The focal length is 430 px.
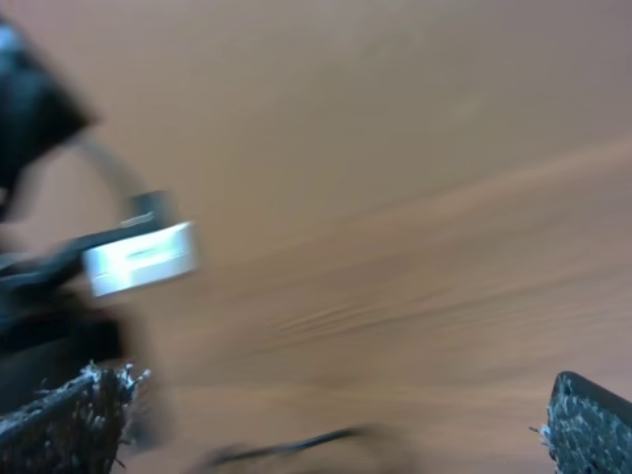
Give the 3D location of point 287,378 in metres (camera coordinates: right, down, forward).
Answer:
(-0.030, 0.153, 0.466)

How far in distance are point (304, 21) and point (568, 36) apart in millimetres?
348

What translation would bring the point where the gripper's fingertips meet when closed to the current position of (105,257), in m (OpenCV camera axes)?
(-0.104, -0.025, 0.112)

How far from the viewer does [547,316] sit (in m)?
0.330

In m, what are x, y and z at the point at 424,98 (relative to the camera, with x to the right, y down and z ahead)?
(0.154, -0.196, 0.593)

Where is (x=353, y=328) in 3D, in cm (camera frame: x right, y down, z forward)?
(4.3, 10.2, 47.4)

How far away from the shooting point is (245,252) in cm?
97.9

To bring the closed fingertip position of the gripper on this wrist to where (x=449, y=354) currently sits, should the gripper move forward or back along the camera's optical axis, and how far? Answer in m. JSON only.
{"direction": "forward", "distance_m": 0.263}

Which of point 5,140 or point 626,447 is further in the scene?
point 5,140

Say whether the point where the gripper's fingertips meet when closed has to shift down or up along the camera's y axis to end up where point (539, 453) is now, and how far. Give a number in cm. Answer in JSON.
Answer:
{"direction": "down", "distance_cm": 9.6}

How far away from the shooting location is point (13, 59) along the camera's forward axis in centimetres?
19.2

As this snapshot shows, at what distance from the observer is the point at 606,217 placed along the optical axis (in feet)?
1.263

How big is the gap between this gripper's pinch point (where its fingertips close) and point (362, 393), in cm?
30.7

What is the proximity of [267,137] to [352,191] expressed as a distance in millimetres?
180

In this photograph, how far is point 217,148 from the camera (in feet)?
2.780

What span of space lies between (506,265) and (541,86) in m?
0.256

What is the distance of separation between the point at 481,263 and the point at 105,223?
0.928 m

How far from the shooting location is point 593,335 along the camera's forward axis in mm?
291

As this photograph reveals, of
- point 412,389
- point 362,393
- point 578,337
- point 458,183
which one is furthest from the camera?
point 458,183

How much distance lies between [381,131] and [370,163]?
0.202 feet

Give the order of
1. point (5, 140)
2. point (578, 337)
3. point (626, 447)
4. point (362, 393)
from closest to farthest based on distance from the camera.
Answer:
1. point (626, 447)
2. point (5, 140)
3. point (578, 337)
4. point (362, 393)

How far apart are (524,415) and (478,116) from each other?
419 millimetres

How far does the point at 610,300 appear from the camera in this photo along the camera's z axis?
306mm

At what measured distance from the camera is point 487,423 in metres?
0.284

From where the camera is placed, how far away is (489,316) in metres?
0.367

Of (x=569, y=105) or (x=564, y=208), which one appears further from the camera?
(x=569, y=105)

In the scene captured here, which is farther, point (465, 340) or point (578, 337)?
point (465, 340)
